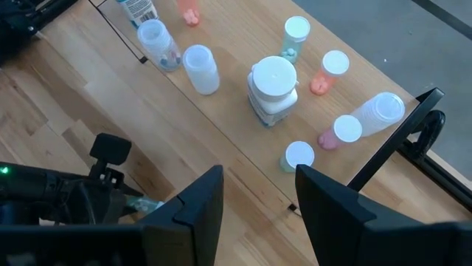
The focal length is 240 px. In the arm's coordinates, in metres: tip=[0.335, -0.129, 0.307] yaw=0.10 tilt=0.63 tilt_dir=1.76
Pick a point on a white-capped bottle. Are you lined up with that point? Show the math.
White-capped bottle: pixel (273, 82)
Going straight down, the gripper lands at: (259, 192)
Gap right in the picture ≈ 0.012 m
Gap up in the picture ≈ 0.088 m
Picture right, in the arm's axes = (cos(yaw), sin(yaw)) = (cos(0.10), sin(0.10)) = (0.995, 0.100)
Picture up, in the arm's axes = (-sin(yaw), cos(yaw)) = (-0.100, 0.995)
Move = gap right · picture right + gap up · picture up = 0.012 · (0.995, 0.100) + 0.088 · (-0.100, 0.995) = (0.003, 0.089) m
Goal = tip + move = (0.335, -0.129) + (0.003, 0.089) = (0.338, -0.040) m
Distance to move = √(0.003² + 0.089²) = 0.089 m
Lined up (within 0.02 m)? 0.089 ≥ 0.02, so no
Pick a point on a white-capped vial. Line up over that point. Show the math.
White-capped vial: pixel (155, 37)
Going straight down, the gripper lands at: (259, 192)
Gap right in the picture ≈ -0.110 m
Gap up in the picture ≈ 0.155 m
Picture right, in the arm's axes = (cos(yaw), sin(yaw)) = (cos(0.10), sin(0.10)) = (0.995, 0.100)
Picture up, in the arm's axes = (-sin(yaw), cos(yaw)) = (-0.100, 0.995)
Move = gap right · picture right + gap up · picture up = -0.110 · (0.995, 0.100) + 0.155 · (-0.100, 0.995) = (-0.125, 0.143) m
Goal = tip + move = (0.335, -0.129) + (-0.125, 0.143) = (0.210, 0.014) m
Distance to move = √((-0.125)² + 0.143²) = 0.190 m
Lined up already (within 0.02 m)? 0.190 ≥ 0.02, so no
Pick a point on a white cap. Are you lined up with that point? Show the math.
White cap: pixel (297, 24)
Going straight down, the gripper lands at: (259, 192)
Gap right in the picture ≈ 0.041 m
Gap up in the picture ≈ 0.163 m
Picture right, in the arm's axes = (cos(yaw), sin(yaw)) = (cos(0.10), sin(0.10)) = (0.995, 0.100)
Picture up, in the arm's axes = (-sin(yaw), cos(yaw)) = (-0.100, 0.995)
Move = gap right · picture right + gap up · picture up = 0.041 · (0.995, 0.100) + 0.163 · (-0.100, 0.995) = (0.024, 0.166) m
Goal = tip + move = (0.335, -0.129) + (0.024, 0.166) = (0.359, 0.037) m
Distance to move = √(0.024² + 0.166²) = 0.168 m
Lined up (within 0.02 m)? 0.168 ≥ 0.02, so no
